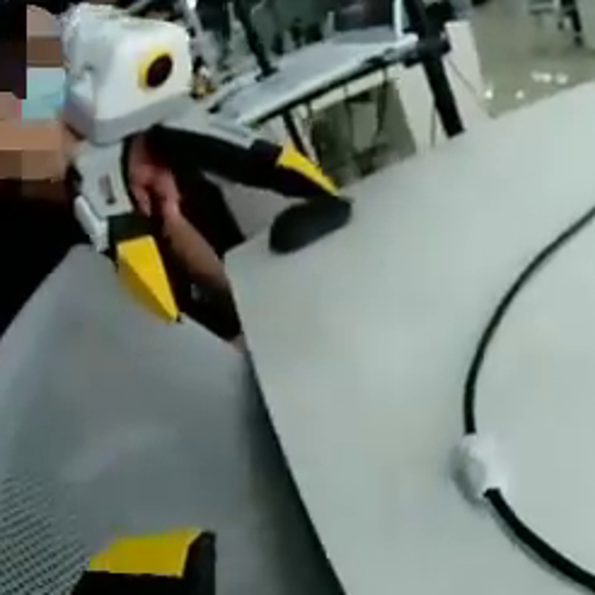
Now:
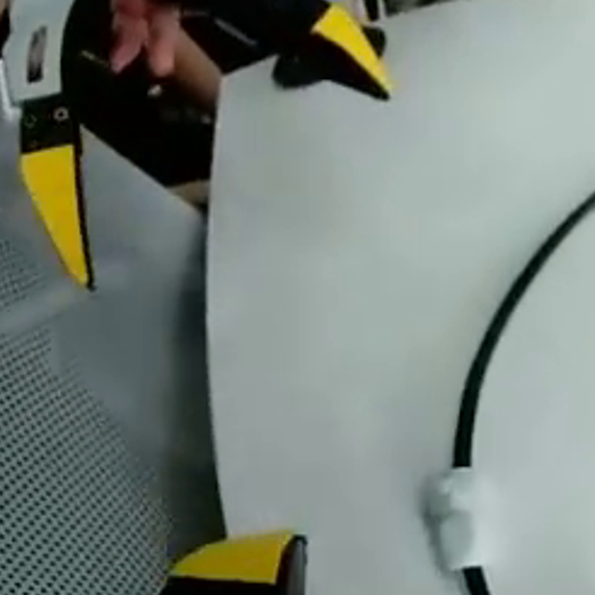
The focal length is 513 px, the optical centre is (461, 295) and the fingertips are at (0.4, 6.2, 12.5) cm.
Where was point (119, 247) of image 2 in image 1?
[181, 386]
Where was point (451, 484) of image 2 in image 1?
[466, 444]
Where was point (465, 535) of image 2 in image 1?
[481, 471]
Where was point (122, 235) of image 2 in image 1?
[181, 377]
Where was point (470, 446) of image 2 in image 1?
[474, 419]
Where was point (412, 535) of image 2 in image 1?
[448, 487]
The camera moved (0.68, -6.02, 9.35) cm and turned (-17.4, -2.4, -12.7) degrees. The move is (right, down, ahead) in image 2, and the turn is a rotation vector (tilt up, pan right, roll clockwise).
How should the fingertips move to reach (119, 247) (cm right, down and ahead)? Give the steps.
In image 1: (181, 386)
Lens distortion: too large to triangulate
Depth by eye ~ 23.6 cm
Right of the camera ~ -18.8 cm
Down from the camera ~ -2.6 cm
Offset = (right, down, depth) - fingertips = (-18.8, -2.6, 23.6) - (0.4, 6.2, 12.5) = (-19.2, -8.8, 11.1) cm
Between the fingers? no
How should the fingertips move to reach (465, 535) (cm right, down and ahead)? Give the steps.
In image 1: (481, 471)
Lens distortion: large, but it has little effect on this depth
With the camera's turn undone = (481, 471) rotated by (17.4, 2.4, 12.7) degrees = (480, 312)
Disparity in y = 312 - 535 = -223 px
Pixels from centre = 312 - 295 = 17 px
Depth = (focal length * move down - pixels from centre * move ahead) / disparity = (513 * (-6.02) - 17 * 9.35) / (-223) = (-3088.26 - 158.95) / (-223) = -3247.21 / (-223) = 14.6 cm
Right of the camera ~ 0.1 cm
Down from the camera ~ 7.4 cm
Offset = (right, down, depth) - fingertips = (0.1, 7.4, 14.6) - (0.4, 6.2, 12.5) = (-0.3, 1.2, 2.1) cm
Between the fingers? no
